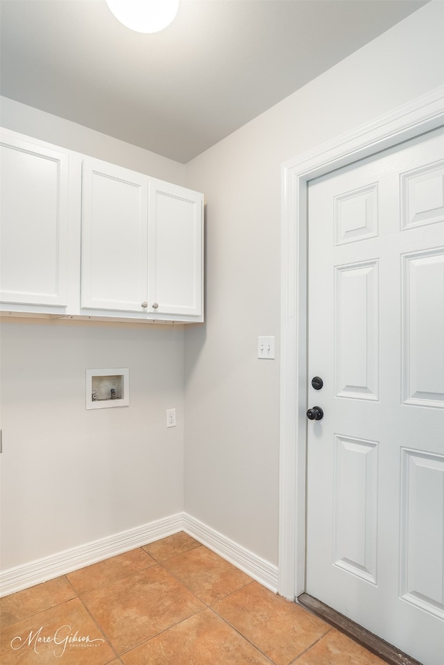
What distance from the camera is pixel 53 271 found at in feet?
5.67

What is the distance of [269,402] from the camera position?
195 centimetres

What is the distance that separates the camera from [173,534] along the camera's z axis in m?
2.45

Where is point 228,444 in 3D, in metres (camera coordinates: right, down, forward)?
(0.04, 0.63, 2.20)

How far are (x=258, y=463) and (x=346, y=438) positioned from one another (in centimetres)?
52

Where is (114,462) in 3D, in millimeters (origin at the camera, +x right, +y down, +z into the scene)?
(-624, 754, 2240)

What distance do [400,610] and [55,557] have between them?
1632 mm

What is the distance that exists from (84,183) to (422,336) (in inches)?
63.5

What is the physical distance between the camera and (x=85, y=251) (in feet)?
5.97

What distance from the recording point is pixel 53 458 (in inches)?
79.6

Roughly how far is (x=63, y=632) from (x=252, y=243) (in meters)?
1.94

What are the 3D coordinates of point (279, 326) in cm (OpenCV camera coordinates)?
(28, -3, 189)

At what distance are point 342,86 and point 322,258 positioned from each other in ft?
2.38

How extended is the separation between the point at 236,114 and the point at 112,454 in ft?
6.55

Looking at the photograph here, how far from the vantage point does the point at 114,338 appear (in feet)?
7.41

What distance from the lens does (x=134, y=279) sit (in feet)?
6.47

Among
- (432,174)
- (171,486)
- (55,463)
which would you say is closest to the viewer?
(432,174)

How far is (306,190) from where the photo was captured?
6.09ft

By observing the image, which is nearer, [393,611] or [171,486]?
[393,611]

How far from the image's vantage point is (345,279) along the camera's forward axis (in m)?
1.70

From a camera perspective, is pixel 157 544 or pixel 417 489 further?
pixel 157 544

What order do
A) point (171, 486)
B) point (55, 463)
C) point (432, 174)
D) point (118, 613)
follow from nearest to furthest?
point (432, 174)
point (118, 613)
point (55, 463)
point (171, 486)

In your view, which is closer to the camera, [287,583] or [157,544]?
[287,583]
